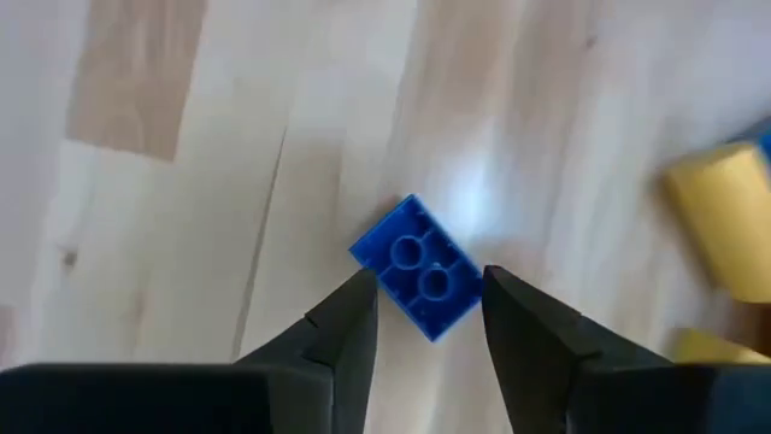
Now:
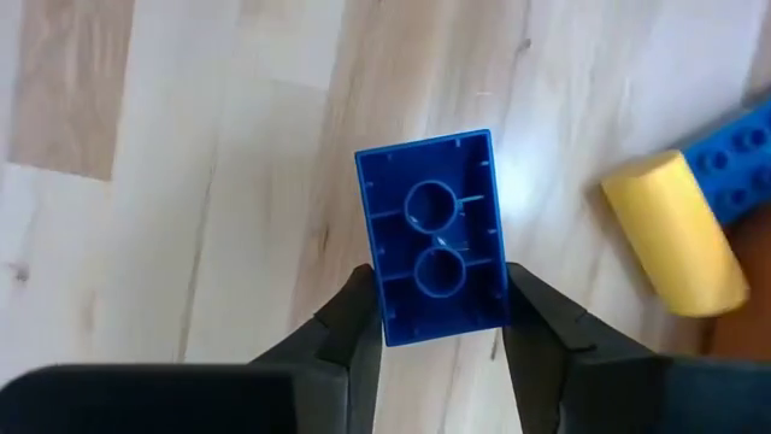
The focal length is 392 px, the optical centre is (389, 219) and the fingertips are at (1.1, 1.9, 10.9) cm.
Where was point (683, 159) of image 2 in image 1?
[756, 151]
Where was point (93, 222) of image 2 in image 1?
[150, 205]
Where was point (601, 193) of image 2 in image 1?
[664, 185]
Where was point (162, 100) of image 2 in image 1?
[231, 85]
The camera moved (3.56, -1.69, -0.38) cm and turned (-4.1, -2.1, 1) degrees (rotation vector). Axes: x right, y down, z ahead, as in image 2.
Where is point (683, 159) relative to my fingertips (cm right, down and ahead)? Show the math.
In image 1: (756, 151)
Lens distortion: small
Without the rotation = (756, 151) rotated by (4.1, 2.1, -1) degrees = (789, 112)
Parallax in x = 789 - 683 = 106 px
Pixels from centre = 789 - 389 = 400 px
Depth = (focal length * move right - pixels from centre * move ahead) / parallax = (392 * 3.56 - 400 * (-0.38)) / 106 = (1395.52 - (-152)) / 106 = 1547.52 / 106 = 14.6 cm
Right of the camera ≈ 11.1 cm
Down from the camera ≈ -2.2 cm
Offset = (right, down, depth) - fingertips = (11.1, -2.2, 14.6) - (1.1, 1.9, 10.9) = (10.0, -4.1, 3.7) cm
If I closed now, would that point be between the fingertips? no
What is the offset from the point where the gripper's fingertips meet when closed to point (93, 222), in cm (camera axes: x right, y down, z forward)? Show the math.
In image 1: (150, 205)
Lens distortion: small
Without the rotation = (150, 205) rotated by (4.1, 2.1, -1) degrees = (168, 181)
Parallax in x = 168 - 93 = 75 px
Pixels from centre = 168 - 389 = -221 px
Depth = (focal length * move right - pixels from centre * move ahead) / parallax = (392 * 3.56 - (-221) * (-0.38)) / 75 = (1395.52 - 83.98) / 75 = 1311.54 / 75 = 17.5 cm
Right of the camera ≈ -13.4 cm
Down from the camera ≈ 0.2 cm
Offset = (right, down, depth) - fingertips = (-13.4, 0.2, 17.5) - (1.1, 1.9, 10.9) = (-14.5, -1.7, 6.6) cm
If I closed now, would that point be between the fingertips? no
